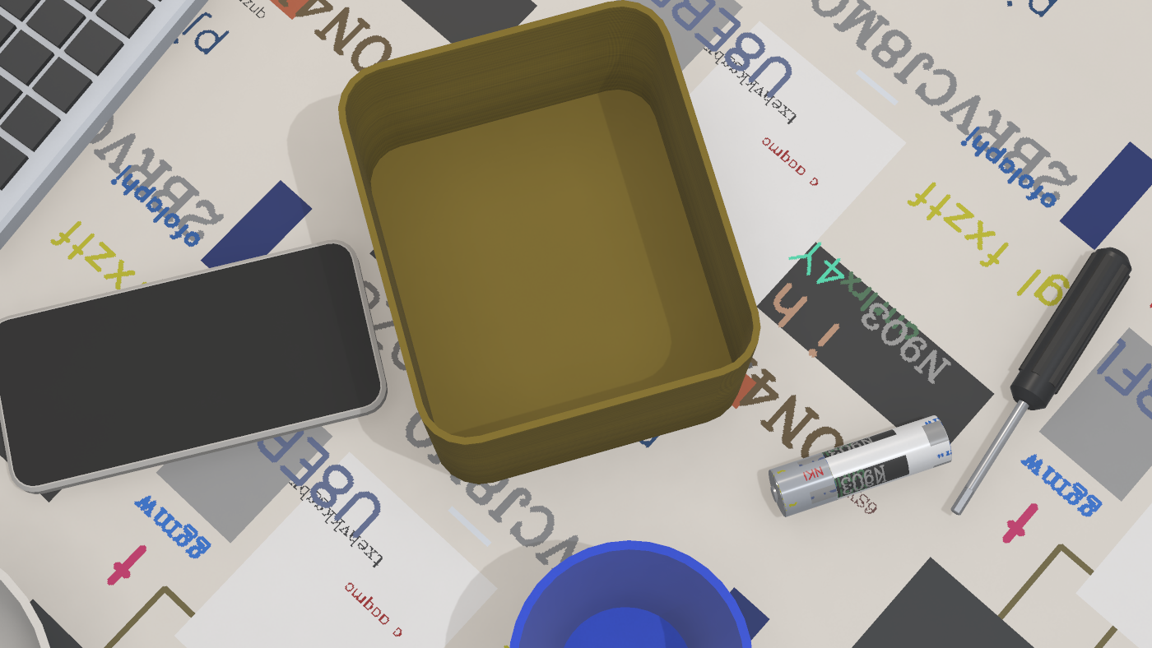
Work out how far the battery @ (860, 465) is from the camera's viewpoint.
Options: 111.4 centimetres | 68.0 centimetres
68.0 centimetres
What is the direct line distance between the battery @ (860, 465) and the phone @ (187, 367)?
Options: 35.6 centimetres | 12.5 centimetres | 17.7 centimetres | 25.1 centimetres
25.1 centimetres
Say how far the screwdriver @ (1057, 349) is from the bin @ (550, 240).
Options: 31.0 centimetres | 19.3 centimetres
19.3 centimetres
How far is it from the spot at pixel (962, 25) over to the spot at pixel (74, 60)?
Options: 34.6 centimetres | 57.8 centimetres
34.6 centimetres
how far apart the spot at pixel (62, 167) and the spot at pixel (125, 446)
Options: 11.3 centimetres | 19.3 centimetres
11.3 centimetres
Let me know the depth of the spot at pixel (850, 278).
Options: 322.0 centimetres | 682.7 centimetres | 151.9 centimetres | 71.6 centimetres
71.6 centimetres
